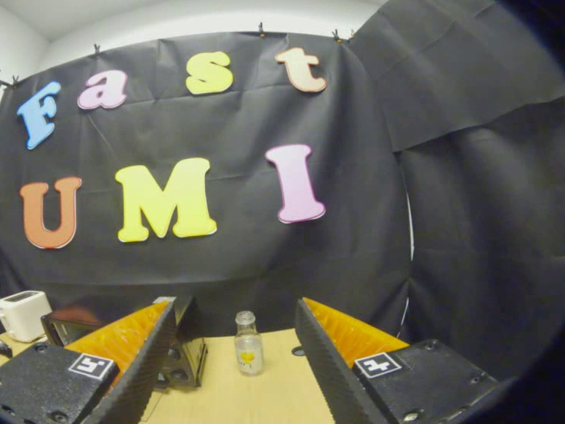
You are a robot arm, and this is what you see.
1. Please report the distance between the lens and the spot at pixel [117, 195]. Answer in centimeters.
69.1
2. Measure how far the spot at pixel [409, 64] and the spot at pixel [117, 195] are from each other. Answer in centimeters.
121.3
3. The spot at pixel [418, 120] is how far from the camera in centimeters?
75.3
